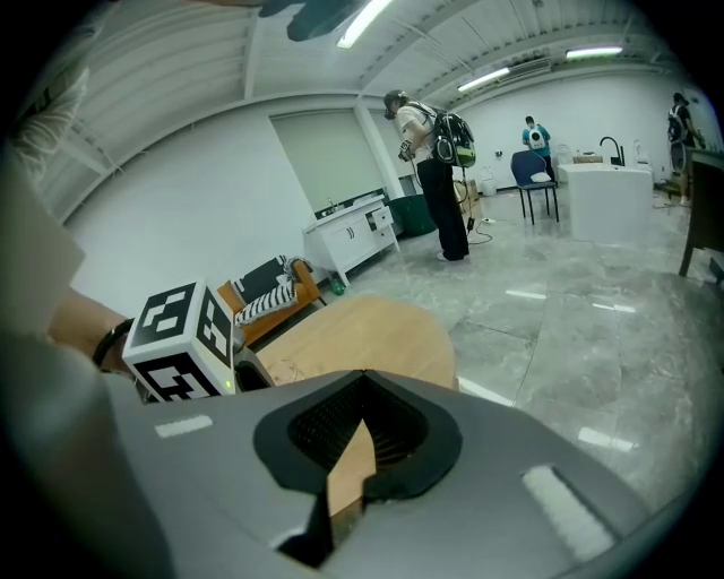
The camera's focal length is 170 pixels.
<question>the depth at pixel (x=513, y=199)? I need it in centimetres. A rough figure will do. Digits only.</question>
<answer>234</answer>
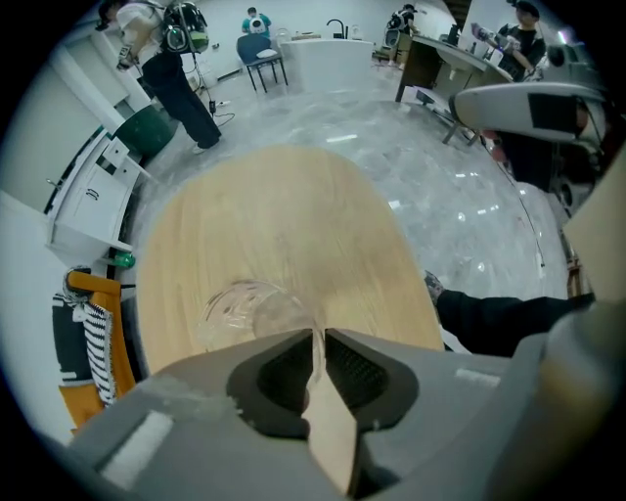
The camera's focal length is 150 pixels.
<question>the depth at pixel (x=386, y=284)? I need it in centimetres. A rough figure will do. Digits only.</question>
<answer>16</answer>
